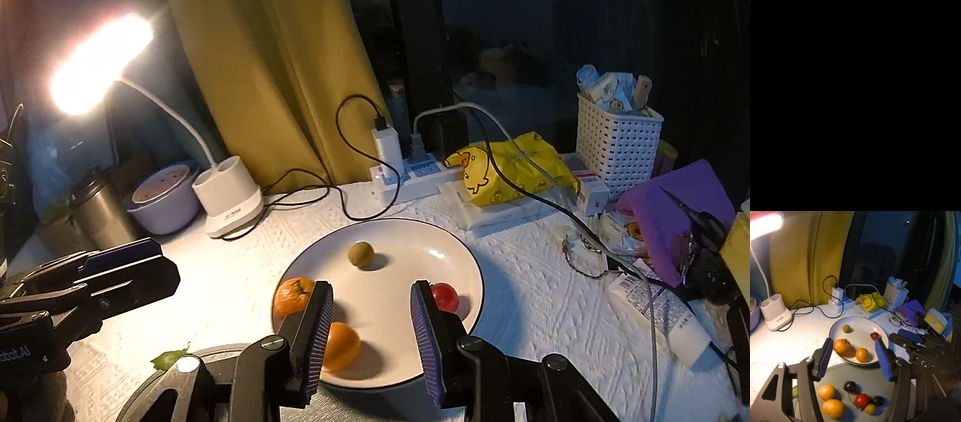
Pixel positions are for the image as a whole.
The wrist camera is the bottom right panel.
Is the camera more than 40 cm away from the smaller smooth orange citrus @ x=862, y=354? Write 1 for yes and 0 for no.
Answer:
0
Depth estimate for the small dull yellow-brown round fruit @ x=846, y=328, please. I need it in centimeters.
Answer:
roughly 30.5 cm
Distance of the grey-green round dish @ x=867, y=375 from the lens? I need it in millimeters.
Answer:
roughly 216 mm
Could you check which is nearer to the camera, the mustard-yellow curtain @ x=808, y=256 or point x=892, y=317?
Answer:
the mustard-yellow curtain @ x=808, y=256
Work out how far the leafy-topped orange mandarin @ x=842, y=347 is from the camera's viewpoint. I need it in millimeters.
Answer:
roughly 229 mm
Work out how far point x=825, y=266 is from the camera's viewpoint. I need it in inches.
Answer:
roughly 12.1 in
